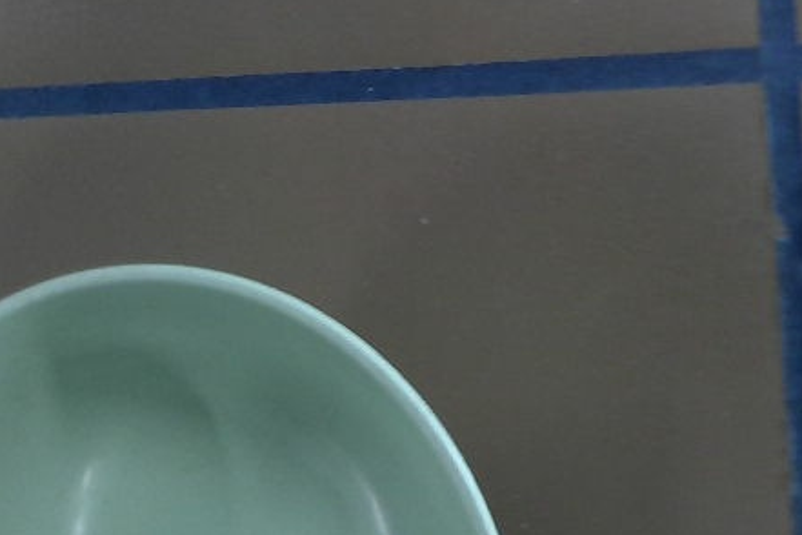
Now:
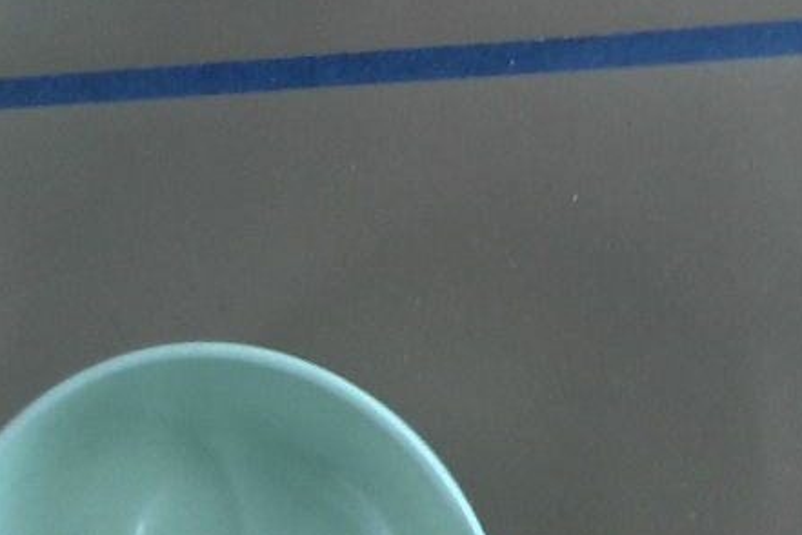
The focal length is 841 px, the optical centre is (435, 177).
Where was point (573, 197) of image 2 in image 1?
[421, 221]
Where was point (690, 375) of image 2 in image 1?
[521, 394]
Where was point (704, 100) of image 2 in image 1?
[547, 130]
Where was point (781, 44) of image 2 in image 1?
[621, 77]
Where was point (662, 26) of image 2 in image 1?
[512, 58]
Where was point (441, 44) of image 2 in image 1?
[306, 71]
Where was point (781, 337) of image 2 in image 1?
[607, 360]
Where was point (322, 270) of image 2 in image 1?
hidden
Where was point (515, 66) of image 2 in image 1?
[374, 93]
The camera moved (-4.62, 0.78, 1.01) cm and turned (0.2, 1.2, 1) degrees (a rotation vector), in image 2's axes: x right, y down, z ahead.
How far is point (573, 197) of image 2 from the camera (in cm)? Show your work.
Match in image 1: (421, 221)
Lens distortion: small
Corrected for the turn = (421, 221) rotated by (-0.2, -1.2, -1) degrees = (404, 224)
Shift in x = 404 - 573 = -169 px
Pixels from centre = 404 - 435 = -31 px
Depth = (focal length · move right - pixels from centre · move ahead) / shift = (841 · (-4.62) - (-31) · 1.01) / (-169) = (-3885.42 - (-31.31)) / (-169) = -3854.11 / (-169) = 22.8 cm
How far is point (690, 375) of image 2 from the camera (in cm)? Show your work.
Match in image 1: (521, 394)
Lens distortion: small
Corrected for the turn = (521, 394) rotated by (-0.2, -1.2, -1) degrees = (507, 395)
Shift in x = 507 - 690 = -183 px
Pixels from centre = 507 - 435 = 72 px
Depth = (focal length · move right - pixels from centre · move ahead) / shift = (841 · (-4.62) - 72 · 1.01) / (-183) = (-3885.42 - 72.72) / (-183) = -3958.14 / (-183) = 21.6 cm
